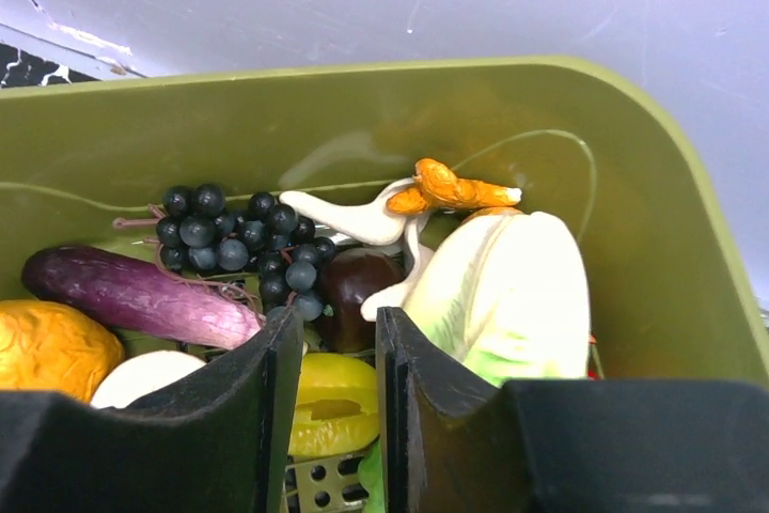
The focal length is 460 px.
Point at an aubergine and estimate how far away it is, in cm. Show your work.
Location: (129, 293)
Endpoints: (134, 330), (151, 263)
Size in pixels = sqrt((151 - 134)^2 + (330 - 263)^2) = 69 px
Physical size ≈ 4.1 cm
Distance from the camera = focal length * physical size / size in pixels = 460 * 4.1 / 69 = 27.3 cm
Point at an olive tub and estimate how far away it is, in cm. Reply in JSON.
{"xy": [659, 246], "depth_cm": 23.6}
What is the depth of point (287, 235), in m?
0.290
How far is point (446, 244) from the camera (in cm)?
23.4
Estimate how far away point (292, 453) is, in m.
0.258
